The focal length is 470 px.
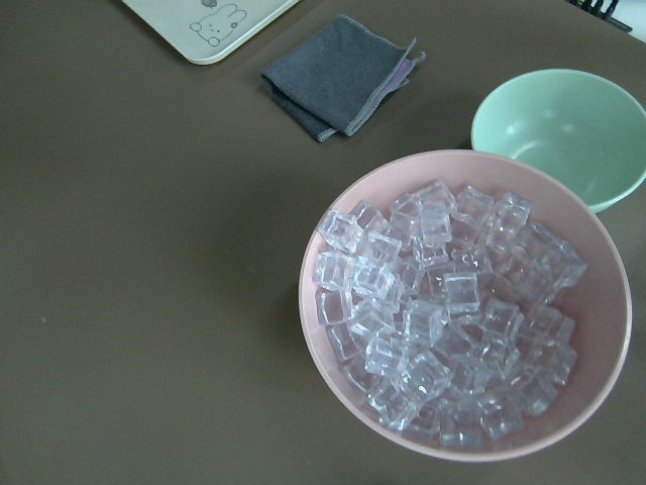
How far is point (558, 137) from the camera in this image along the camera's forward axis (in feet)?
1.392

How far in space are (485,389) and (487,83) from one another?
0.309m

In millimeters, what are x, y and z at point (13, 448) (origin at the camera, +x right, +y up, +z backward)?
(-264, -176, -394)

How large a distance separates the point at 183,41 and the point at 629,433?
0.598 m

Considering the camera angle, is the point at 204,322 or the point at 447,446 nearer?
the point at 447,446

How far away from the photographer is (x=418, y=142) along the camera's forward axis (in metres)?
0.456

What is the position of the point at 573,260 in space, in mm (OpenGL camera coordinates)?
(166, -13, -310)

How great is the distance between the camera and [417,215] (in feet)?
1.141

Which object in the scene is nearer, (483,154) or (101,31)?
(483,154)

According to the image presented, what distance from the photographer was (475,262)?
351 millimetres

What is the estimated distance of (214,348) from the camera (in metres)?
0.402

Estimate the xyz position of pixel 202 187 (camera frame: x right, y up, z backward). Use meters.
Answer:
(-0.125, 0.055, -0.478)

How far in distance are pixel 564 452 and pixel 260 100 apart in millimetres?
429

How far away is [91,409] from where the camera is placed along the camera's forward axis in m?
0.397

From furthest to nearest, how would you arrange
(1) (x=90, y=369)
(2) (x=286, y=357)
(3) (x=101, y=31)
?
(3) (x=101, y=31)
(1) (x=90, y=369)
(2) (x=286, y=357)

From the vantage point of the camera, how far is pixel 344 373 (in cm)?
31.4

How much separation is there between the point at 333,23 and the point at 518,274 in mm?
354

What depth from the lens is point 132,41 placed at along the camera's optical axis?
1.948 ft

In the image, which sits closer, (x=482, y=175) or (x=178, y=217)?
(x=482, y=175)

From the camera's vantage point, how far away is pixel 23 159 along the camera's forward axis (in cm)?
53.8

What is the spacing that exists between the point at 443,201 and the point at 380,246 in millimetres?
58

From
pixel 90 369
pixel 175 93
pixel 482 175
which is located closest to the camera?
pixel 482 175

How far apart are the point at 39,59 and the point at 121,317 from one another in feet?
1.334
